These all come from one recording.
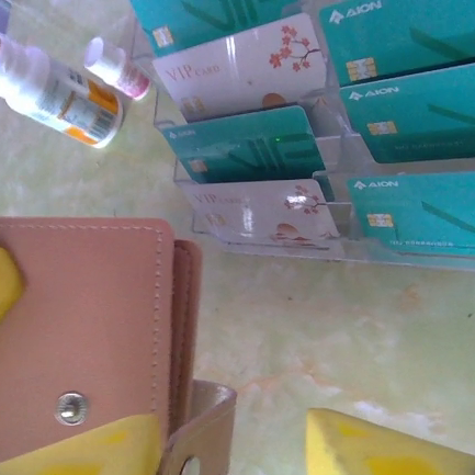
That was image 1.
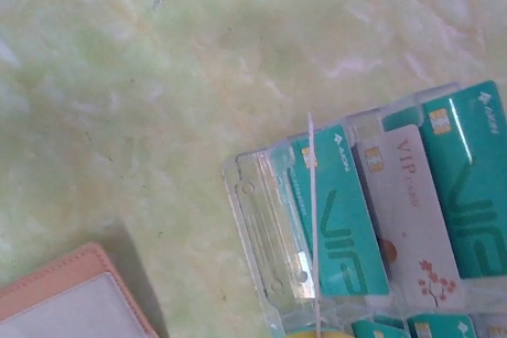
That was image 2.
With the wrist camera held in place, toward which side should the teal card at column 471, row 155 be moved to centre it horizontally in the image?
left
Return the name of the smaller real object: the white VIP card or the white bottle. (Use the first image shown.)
white VIP card
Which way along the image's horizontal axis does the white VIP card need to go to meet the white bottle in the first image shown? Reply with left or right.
left
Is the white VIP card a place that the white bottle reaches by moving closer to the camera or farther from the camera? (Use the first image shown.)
closer
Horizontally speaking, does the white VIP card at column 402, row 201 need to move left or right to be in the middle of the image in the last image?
left
